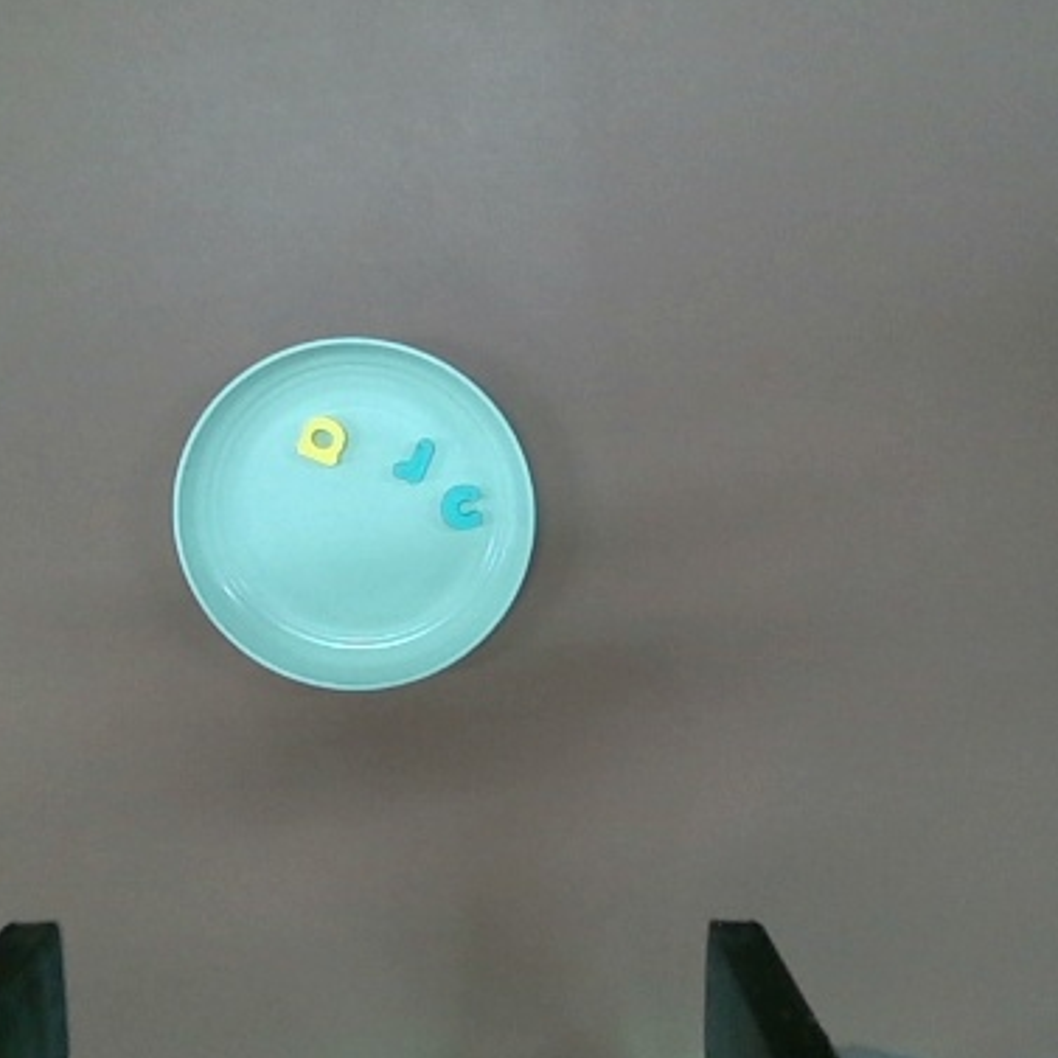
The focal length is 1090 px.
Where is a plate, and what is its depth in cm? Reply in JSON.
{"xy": [352, 481], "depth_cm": 61.3}
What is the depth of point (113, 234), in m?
0.58
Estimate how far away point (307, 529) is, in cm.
61.9
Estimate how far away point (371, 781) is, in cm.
65.9
